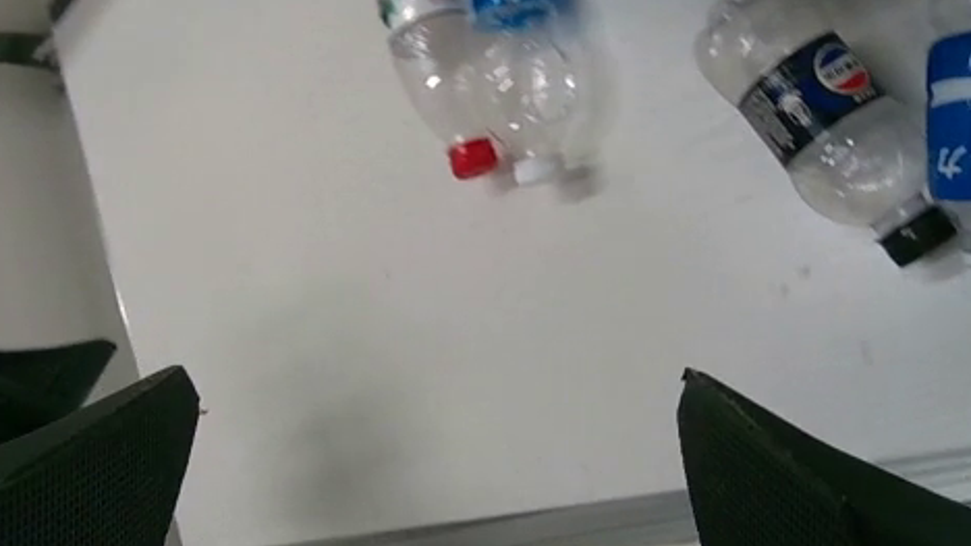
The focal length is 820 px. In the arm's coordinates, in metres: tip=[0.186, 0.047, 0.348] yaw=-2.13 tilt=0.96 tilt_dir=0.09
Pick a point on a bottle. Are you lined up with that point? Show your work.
Bottle: at (849, 144)
Where the gripper would land if it went straight down: (888, 237)
Offset right in the picture ~ -0.018 m
Offset up in the picture ~ 0.043 m
Picture right, in the arm's axes = (cos(yaw), sin(yaw)) = (cos(-2.13), sin(-2.13)) = (-0.531, -0.848)
Picture up, in the arm's axes = (-sin(yaw), cos(yaw)) = (0.848, -0.531)
Move = offset right * picture right + offset up * picture up = -0.018 * (-0.531, -0.848) + 0.043 * (0.848, -0.531) = (0.046, -0.008) m
Target = tip + move = (0.186, 0.047) + (0.046, -0.008) = (0.232, 0.039) m
Distance to move = sqrt(0.046**2 + (-0.008)**2) = 0.047 m
Lined up (within 0.02 m)? 0.047 >= 0.02, so no
